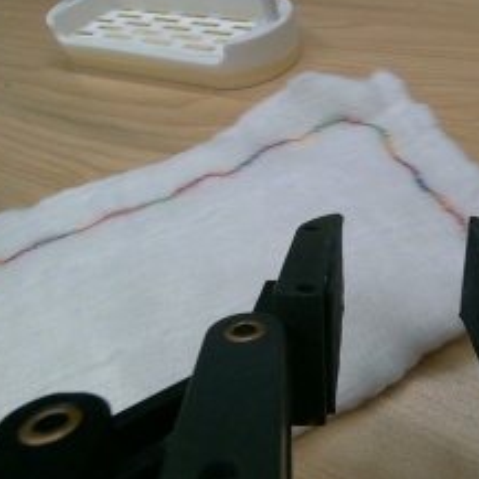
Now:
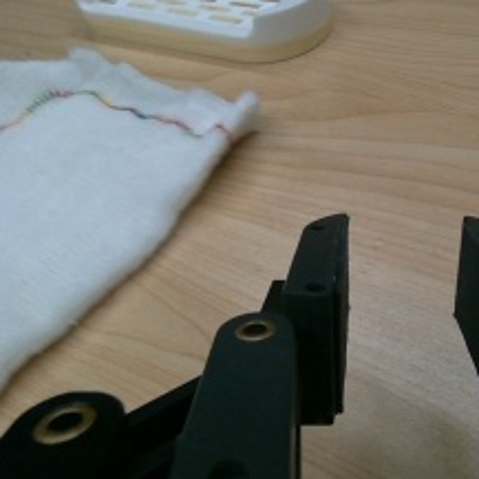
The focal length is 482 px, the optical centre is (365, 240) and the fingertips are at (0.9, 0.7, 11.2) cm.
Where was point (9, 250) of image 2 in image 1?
out of view
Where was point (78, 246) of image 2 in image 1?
[59, 270]
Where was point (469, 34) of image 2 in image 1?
[432, 54]
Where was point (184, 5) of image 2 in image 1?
[159, 35]
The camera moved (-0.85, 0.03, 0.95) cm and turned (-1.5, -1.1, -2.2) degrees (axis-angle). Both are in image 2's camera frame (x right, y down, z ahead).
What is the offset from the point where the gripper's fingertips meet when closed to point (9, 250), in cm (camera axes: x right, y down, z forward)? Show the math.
Same point in image 1: out of view, so can't triangulate
Depth by eye: about 16.7 cm
Right of the camera: about -12.5 cm
Down from the camera: about 0.4 cm
From the fingertips = (right, down, depth) - fingertips = (-12.5, 0.4, 16.7) - (0.9, 0.7, 11.2) = (-13.4, -0.3, 5.5) cm
If I closed now, would that point be between the fingertips? no
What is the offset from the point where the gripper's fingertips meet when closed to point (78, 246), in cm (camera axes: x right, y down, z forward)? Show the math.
Same point in image 1: (59, 270)
Lens distortion: small
With the camera's turn undone = (59, 270) rotated by (1.5, 1.1, 2.2) degrees = (71, 246)
Parallax in x = 71 - 78 = -7 px, too small to triangulate
Depth by eye: about 16.6 cm
Right of the camera = (x - centre x) * depth / focal length = (78 - 365) * 16.6 / 482 = -9.9 cm
Down from the camera = (y - centre y) * depth / focal length = (246 - 240) * 16.6 / 482 = 0.2 cm
From the fingertips = (right, down, depth) - fingertips = (-9.9, 0.2, 16.6) - (0.9, 0.7, 11.2) = (-10.8, -0.5, 5.4) cm
If I closed now, would that point be between the fingertips? no
